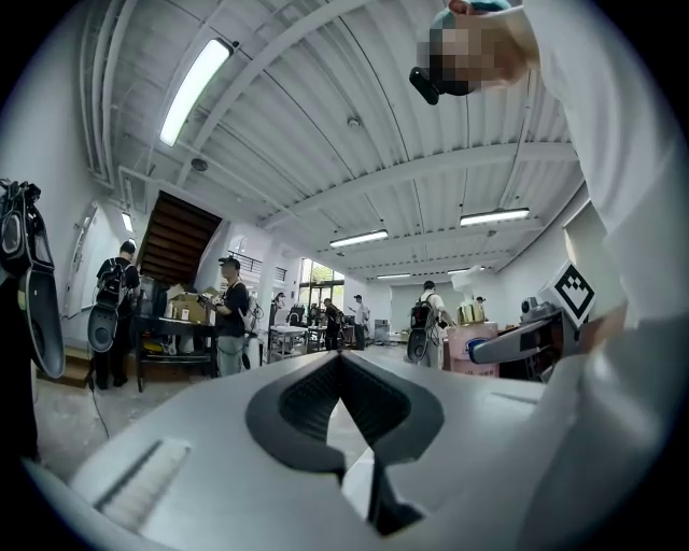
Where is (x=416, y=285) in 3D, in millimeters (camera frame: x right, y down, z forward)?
(2214, 357, 4725)

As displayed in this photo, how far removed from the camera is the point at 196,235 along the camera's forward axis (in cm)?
251.0

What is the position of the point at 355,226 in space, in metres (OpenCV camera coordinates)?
(0.246, -0.978, 3.246)

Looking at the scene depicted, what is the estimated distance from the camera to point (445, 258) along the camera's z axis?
14.519ft

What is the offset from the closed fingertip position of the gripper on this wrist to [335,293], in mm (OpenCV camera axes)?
(-264, 528, 4765)

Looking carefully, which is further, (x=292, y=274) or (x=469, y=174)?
(x=292, y=274)

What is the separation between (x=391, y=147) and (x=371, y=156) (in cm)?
24.8

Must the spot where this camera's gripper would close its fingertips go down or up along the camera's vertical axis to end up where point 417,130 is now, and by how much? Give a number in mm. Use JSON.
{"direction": "up", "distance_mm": 1529}

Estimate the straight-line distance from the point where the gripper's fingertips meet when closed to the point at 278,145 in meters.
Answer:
2.190

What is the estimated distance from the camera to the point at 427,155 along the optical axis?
5.035 ft

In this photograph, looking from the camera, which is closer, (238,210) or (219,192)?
(219,192)

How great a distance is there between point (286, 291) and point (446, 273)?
203.55 inches

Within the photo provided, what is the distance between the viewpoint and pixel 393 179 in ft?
5.735

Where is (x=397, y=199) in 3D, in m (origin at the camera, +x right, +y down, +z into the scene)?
(0.850, -1.177, 2.360)

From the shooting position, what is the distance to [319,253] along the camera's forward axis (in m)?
4.465

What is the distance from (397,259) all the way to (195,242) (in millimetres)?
5090

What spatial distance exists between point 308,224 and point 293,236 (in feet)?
2.344

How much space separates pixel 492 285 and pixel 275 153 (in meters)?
6.283

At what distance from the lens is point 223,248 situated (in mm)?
2514

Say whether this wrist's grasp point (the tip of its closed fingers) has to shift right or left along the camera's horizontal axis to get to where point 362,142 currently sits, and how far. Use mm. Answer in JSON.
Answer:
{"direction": "right", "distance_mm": 193}

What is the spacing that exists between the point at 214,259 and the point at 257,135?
2370 mm

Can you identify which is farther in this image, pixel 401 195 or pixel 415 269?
pixel 415 269

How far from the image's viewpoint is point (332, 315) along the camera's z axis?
4122 mm

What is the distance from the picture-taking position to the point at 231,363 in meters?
1.358

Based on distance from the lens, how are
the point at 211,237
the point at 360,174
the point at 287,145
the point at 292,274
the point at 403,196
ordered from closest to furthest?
1. the point at 287,145
2. the point at 360,174
3. the point at 403,196
4. the point at 211,237
5. the point at 292,274

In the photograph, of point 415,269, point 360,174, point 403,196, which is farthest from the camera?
point 415,269

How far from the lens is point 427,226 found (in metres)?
3.025
